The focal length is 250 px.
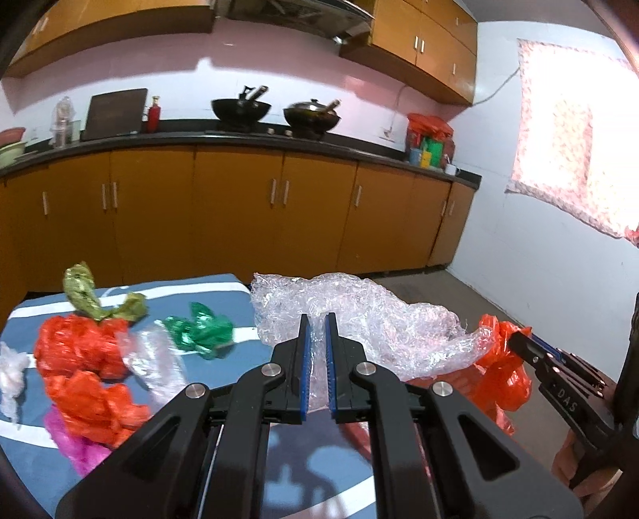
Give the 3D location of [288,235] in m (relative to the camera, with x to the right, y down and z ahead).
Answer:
(-0.143, -0.112, 1.159)

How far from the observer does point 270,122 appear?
4.430 feet

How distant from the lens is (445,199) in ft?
4.88

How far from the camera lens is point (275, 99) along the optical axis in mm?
1290

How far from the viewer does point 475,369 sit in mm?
334

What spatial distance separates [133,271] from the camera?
890 millimetres

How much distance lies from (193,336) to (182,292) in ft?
0.44

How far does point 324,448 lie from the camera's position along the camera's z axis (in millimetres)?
202

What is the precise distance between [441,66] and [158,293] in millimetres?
2033

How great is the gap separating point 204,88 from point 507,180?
2.11 meters

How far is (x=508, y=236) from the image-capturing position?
1383 mm

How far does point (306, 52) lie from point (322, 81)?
249 millimetres

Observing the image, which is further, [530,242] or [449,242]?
[449,242]

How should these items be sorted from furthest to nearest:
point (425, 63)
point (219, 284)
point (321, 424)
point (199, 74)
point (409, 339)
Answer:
point (425, 63), point (199, 74), point (219, 284), point (321, 424), point (409, 339)

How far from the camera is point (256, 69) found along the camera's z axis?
3.749 feet

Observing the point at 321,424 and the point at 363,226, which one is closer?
the point at 321,424

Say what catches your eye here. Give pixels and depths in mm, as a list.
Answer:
- blue-and-white striped desk [200, 291]: 397 mm

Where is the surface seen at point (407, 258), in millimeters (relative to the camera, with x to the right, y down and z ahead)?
(598, -6, 1596)
